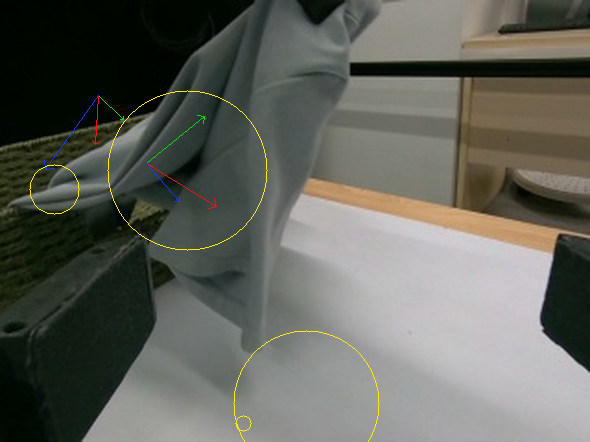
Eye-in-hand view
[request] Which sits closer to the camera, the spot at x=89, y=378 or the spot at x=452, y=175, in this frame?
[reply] I'd say the spot at x=89, y=378.
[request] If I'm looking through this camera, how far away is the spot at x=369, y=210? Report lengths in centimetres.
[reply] It's about 50.3 centimeters away.
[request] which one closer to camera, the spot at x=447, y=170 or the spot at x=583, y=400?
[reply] It looks like the spot at x=583, y=400 is nearer.
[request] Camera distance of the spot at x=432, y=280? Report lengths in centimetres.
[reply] That's 35.8 centimeters.
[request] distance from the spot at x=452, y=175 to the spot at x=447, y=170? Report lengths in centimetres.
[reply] roughly 2.9 centimeters
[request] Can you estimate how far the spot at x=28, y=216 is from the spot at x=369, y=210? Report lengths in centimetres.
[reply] Roughly 35.4 centimeters.
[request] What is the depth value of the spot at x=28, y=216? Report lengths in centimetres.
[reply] It's about 30.8 centimeters away.
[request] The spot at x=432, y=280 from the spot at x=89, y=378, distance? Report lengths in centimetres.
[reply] ~33.2 centimeters
